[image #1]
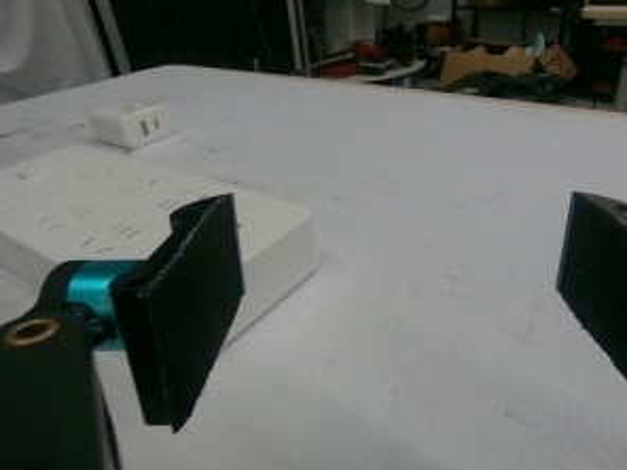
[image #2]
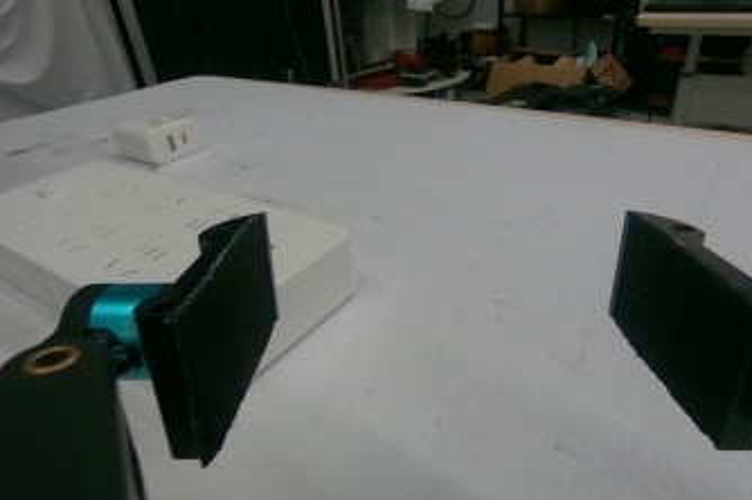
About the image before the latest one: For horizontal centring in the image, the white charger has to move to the right.
